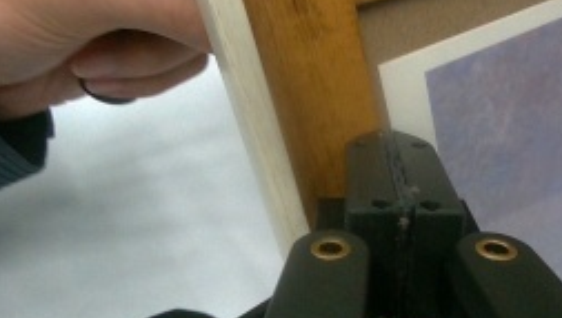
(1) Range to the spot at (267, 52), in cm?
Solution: 8.1 centimeters
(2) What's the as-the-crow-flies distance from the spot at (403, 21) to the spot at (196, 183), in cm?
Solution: 21.1 centimeters
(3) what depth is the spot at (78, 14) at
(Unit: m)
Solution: 0.138 meters
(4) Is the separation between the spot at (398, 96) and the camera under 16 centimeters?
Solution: Yes
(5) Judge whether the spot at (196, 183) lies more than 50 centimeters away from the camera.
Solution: No
